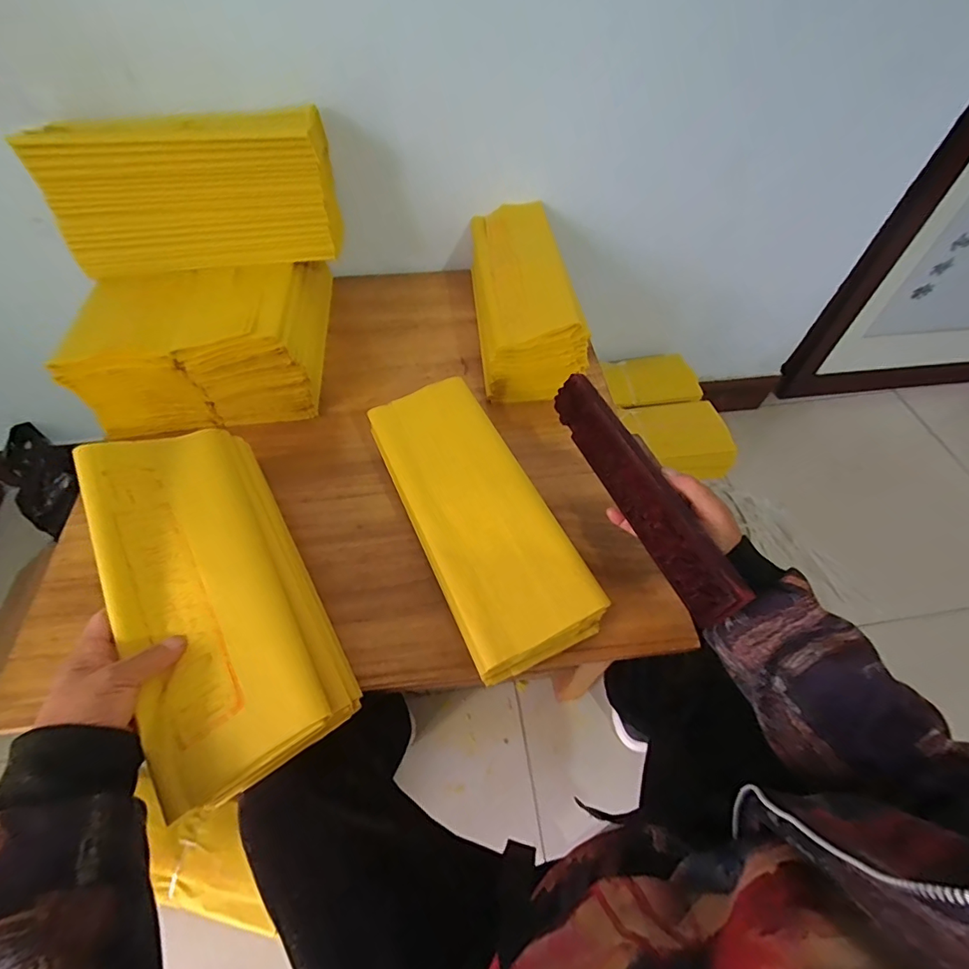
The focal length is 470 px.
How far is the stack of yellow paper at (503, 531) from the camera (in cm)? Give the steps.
Edge pixels: (430, 384), (552, 657)
Real size ~ 32.0 cm
Size in pixels = sqrt((552 - 430)**2 + (657 - 384)**2) = 299 px
Depth = focal length * real size / size in pixels = 470 * 32.0 / 299 = 50.3 cm
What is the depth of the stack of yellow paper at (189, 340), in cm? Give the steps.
Edge pixels: (47, 365), (327, 333)
Real size ~ 37.9 cm
Size in pixels = sqrt((327 - 47)**2 + (365 - 333)**2) = 282 px
Depth = focal length * real size / size in pixels = 470 * 37.9 / 282 = 63.2 cm
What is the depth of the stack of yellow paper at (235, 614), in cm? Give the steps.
Edge pixels: (143, 439), (235, 796)
Real size ~ 31.9 cm
Size in pixels = sqrt((235 - 143)**2 + (796 - 439)**2) = 369 px
Depth = focal length * real size / size in pixels = 470 * 31.9 / 369 = 40.6 cm
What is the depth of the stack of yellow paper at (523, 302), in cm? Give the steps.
Edge pixels: (518, 204), (542, 400)
Real size ~ 29.2 cm
Size in pixels = sqrt((542 - 518)**2 + (400 - 204)**2) = 197 px
Depth = focal length * real size / size in pixels = 470 * 29.2 / 197 = 69.7 cm
